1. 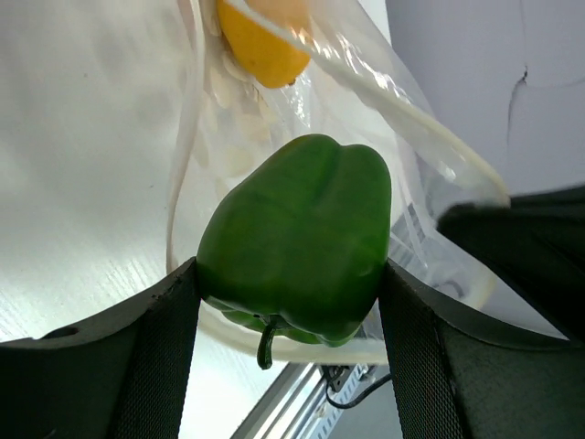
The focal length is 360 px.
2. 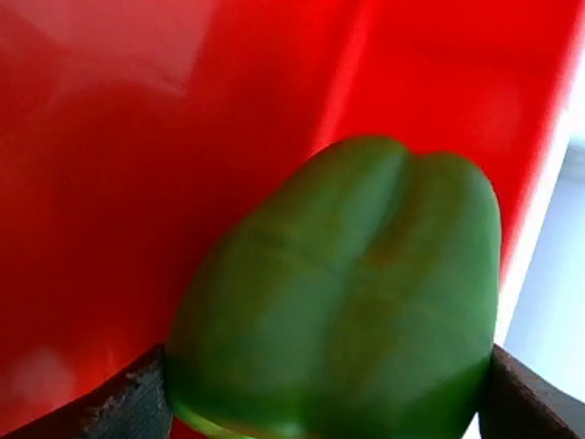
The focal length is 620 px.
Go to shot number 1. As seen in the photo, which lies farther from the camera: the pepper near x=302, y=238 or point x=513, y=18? Point x=513, y=18
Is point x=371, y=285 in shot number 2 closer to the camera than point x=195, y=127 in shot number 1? Yes
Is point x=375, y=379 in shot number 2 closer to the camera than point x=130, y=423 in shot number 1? No
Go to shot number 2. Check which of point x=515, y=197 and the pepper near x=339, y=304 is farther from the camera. Point x=515, y=197
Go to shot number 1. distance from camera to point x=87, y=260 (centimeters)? About 22.3 cm
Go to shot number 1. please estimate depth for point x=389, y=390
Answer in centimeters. About 62.1 cm
